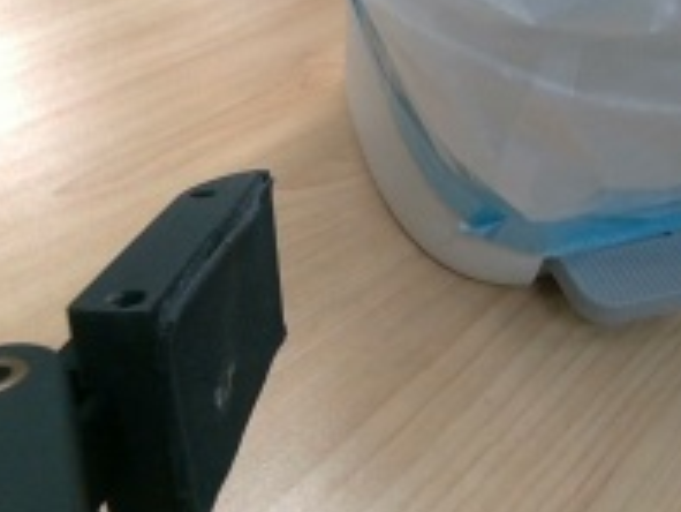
Which sits closer to the camera, the spot at pixel (464, 53) or the grey foot pedal seen at (641, 278), in this frame?
Answer: The spot at pixel (464, 53), by the look of it.
Which sits closer to the camera, the spot at pixel (91, 223) or the spot at pixel (126, 29), in this frame?
Answer: The spot at pixel (91, 223), by the look of it.
Which sits closer to the camera, the spot at pixel (108, 292) or the spot at pixel (458, 288), in this frame?
Answer: The spot at pixel (108, 292), by the look of it.
depth from camera for the spot at pixel (423, 209)
(in centimeters)
Answer: Close to 29.2 cm.
How far into the scene is the spot at pixel (375, 288), counting from the camera? (in centimeters)
Answer: The camera is 29.6 cm from the spot at pixel (375, 288).
Find the distance between the spot at pixel (464, 53) and the spot at pixel (423, 209). (in centimeters)
Answer: That's roughly 10.1 cm.
